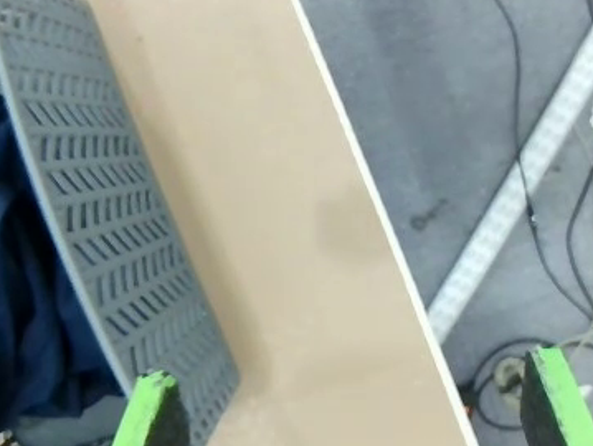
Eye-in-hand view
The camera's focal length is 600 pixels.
[INFO] depth to the spot at (398, 52): 47 inches
[INFO] the spot at (478, 164) depth estimate: 47 inches
[INFO] the spot at (526, 255) depth (from camera): 47 inches
[INFO] the spot at (355, 20) distance from viewpoint: 47 inches
[INFO] nearer the camera, the spot at (430, 413) or the spot at (27, 370): The spot at (27, 370)
[INFO] lens-to-spot at (524, 266) distance: 47 inches
